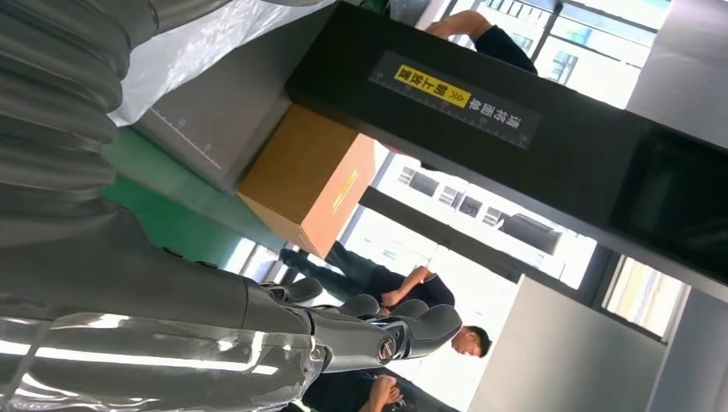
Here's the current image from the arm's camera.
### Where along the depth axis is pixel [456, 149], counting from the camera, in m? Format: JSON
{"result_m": 0.419}

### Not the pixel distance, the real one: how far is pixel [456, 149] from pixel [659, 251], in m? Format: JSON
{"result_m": 0.230}

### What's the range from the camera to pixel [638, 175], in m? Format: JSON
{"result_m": 0.389}

